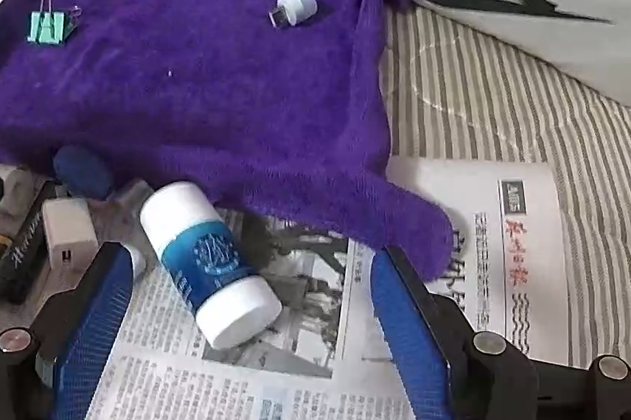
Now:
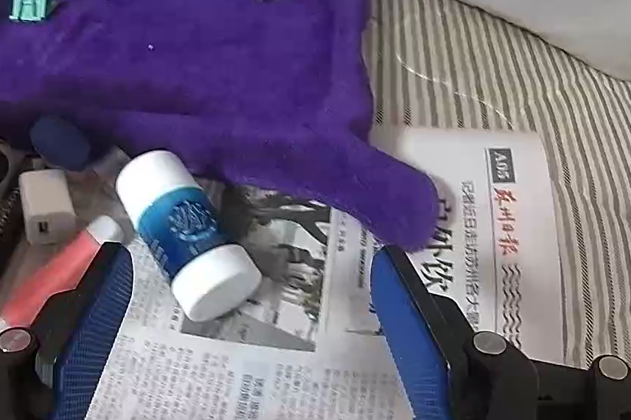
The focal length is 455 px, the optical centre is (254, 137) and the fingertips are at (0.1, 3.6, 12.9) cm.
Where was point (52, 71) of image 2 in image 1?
[70, 96]
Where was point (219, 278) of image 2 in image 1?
[241, 310]
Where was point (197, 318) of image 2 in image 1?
[218, 346]
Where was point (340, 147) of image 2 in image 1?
[358, 180]
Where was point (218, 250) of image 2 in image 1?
[240, 282]
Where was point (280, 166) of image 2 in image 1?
[299, 198]
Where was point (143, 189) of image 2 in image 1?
[166, 220]
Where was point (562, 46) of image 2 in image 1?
[575, 74]
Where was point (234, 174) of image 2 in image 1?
[254, 204]
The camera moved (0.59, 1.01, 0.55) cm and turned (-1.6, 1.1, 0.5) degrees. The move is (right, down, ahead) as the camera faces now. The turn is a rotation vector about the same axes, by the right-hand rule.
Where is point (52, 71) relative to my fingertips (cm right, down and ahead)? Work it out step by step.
Same point in image 1: (70, 96)
Lens distortion: too large to triangulate
Estimated depth ~ 30.1 cm
Right of the camera ~ -14.4 cm
Down from the camera ~ -4.8 cm
From the fingertips = (right, down, depth) - fingertips = (-14.4, -4.8, 30.1) - (0.1, 3.6, 12.9) = (-14.5, -8.4, 17.2) cm
Would the fingertips close on that exact spot? no
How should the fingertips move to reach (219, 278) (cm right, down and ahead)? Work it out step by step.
Same point in image 1: (241, 310)
Lens distortion: too large to triangulate
Estimated depth ~ 16.7 cm
Right of the camera = (x - centre x) * depth / focal length = (219 - 254) * 16.7 / 455 = -1.3 cm
Down from the camera = (y - centre y) * depth / focal length = (278 - 137) * 16.7 / 455 = 5.2 cm
From the fingertips = (right, down, depth) - fingertips = (-1.3, 5.2, 16.7) - (0.1, 3.6, 12.9) = (-1.4, 1.6, 3.8) cm
Would the fingertips close on that exact spot? no
